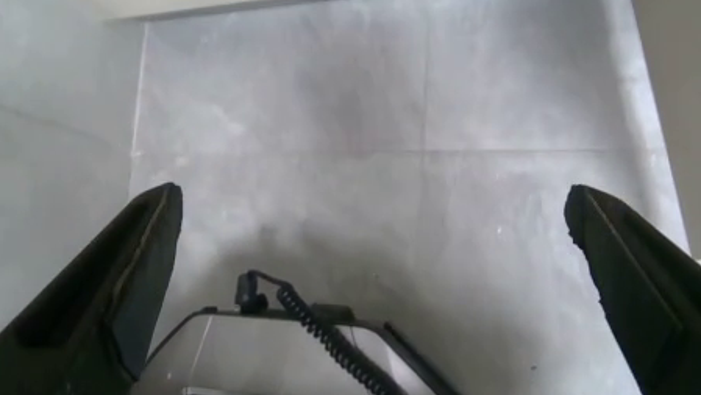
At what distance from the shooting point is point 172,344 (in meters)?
0.593

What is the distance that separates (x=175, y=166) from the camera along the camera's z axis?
933 millimetres

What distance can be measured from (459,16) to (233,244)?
518 millimetres

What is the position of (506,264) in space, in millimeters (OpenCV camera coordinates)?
(220, 95, 729)

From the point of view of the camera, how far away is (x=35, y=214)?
77.6 centimetres

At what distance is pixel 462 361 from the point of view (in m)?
0.727

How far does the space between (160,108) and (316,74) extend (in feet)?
1.035

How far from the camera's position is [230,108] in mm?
913

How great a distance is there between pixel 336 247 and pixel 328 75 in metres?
0.286

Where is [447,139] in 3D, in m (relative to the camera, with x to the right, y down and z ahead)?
(0.146, -0.087, 0.782)

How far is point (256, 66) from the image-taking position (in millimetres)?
905

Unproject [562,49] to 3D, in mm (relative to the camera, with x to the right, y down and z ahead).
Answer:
(303, -212, 744)

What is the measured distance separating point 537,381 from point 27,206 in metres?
0.780

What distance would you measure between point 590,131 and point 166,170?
27.78 inches

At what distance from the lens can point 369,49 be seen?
0.843 metres

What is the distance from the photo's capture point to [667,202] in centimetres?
67.8

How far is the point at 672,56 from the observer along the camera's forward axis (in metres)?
0.494

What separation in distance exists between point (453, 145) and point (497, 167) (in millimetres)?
72
